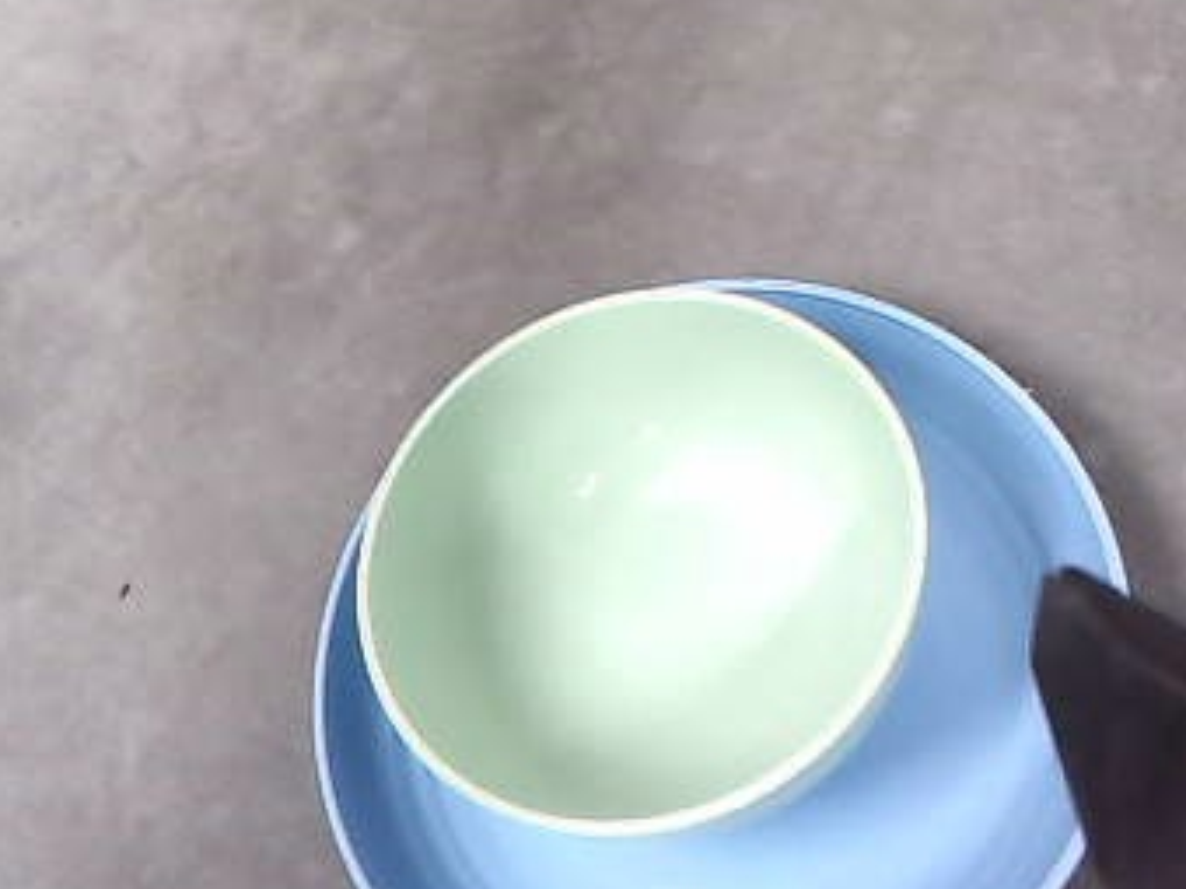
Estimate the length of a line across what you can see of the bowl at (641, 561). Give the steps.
Real size ≈ 13.3 cm
Opposite edges: (362, 561), (925, 561)
Apparent size = 925 - 362 = 563 px
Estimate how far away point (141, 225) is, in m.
0.577
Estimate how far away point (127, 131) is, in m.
0.613
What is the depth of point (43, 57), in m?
0.662
